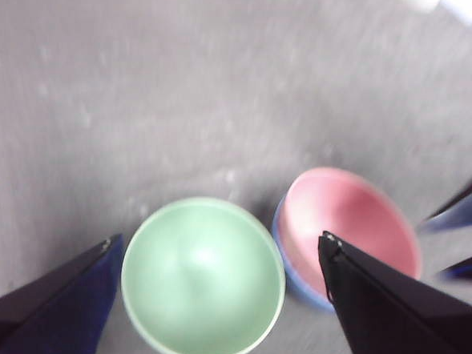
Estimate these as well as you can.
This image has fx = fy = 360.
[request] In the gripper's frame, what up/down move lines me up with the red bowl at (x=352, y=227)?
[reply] It's 14.1 cm down in the gripper's frame.
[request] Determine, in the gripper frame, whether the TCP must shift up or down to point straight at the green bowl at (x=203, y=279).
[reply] Go down.
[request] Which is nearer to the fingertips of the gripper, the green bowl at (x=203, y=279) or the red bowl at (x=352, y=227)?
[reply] The closer one is the green bowl.
